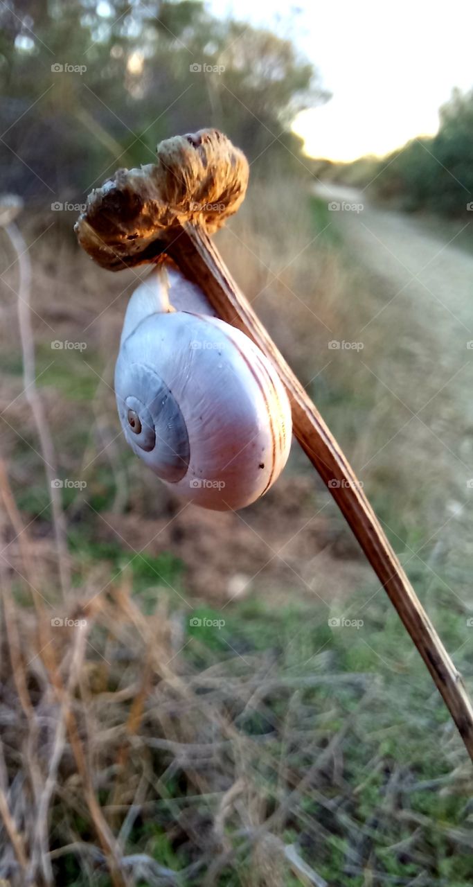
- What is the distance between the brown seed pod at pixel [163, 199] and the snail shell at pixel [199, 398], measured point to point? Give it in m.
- about 0.014 meters
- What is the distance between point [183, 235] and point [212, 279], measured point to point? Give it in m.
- about 0.004 meters
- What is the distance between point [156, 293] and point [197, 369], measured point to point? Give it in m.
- about 0.009 meters
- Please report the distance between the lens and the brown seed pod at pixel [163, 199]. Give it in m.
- about 0.050 meters
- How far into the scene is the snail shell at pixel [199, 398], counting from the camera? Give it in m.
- about 0.052 meters
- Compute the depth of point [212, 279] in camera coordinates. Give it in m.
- about 0.055 meters
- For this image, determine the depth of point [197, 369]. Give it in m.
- about 0.051 meters
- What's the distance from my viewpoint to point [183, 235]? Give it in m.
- about 0.055 meters
